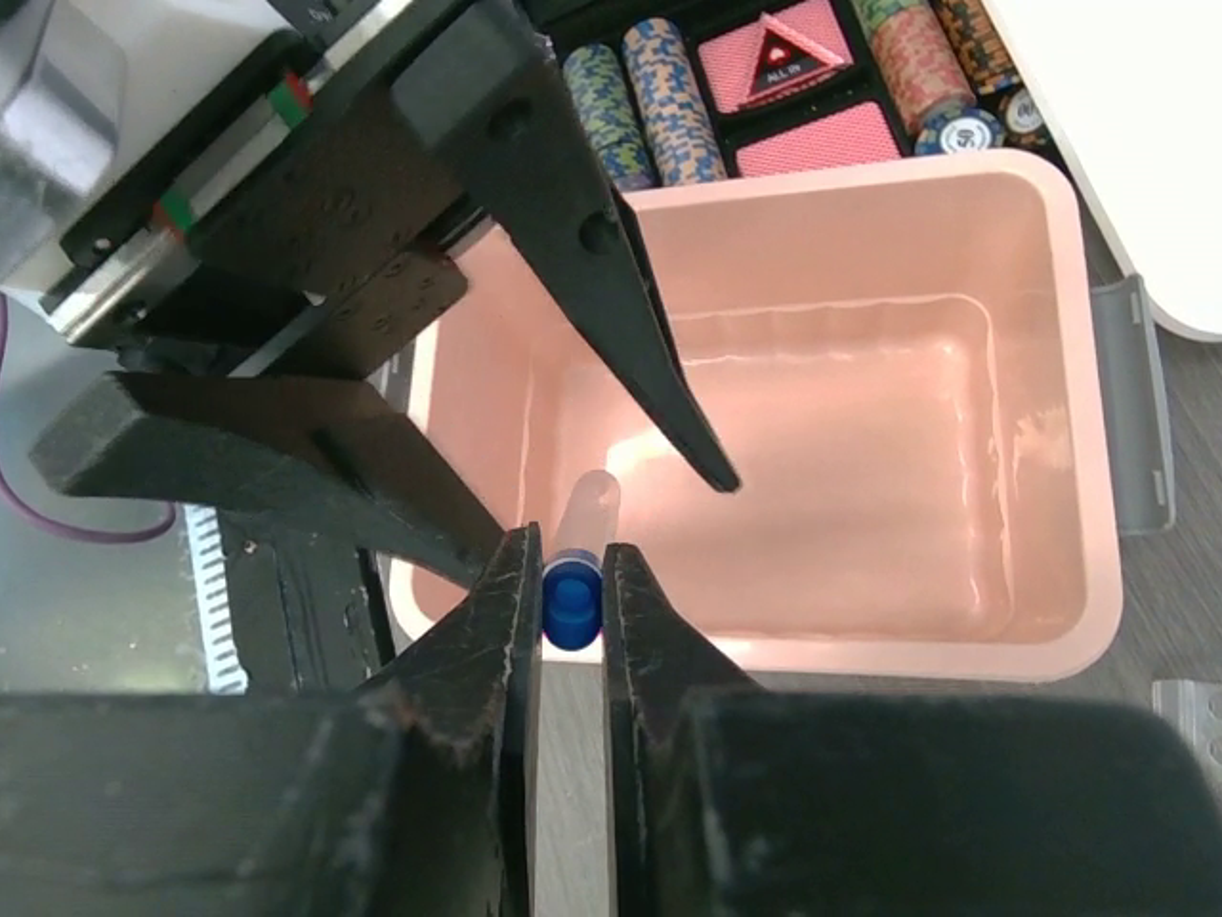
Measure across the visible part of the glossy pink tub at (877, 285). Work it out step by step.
Physical span: about 21.4 cm
Opposite edges: (731, 182), (785, 670)
Span in pixels = sqrt((785 - 731)^2 + (670 - 182)^2) = 491 px
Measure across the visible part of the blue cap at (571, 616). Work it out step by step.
Physical span: about 1.4 cm
Opposite edges: (571, 560), (571, 650)
Span in pixels = 650 - 560 = 90 px
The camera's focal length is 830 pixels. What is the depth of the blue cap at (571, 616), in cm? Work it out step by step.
Depth = focal length * physical span / span in pixels = 830 * 1.4 / 90 = 12.9 cm
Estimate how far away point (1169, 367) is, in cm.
43.2
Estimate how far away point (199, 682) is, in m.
0.56
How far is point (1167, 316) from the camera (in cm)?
38.5
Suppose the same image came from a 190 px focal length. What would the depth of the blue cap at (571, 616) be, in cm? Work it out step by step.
Depth = focal length * physical span / span in pixels = 190 * 1.4 / 90 = 3.0 cm
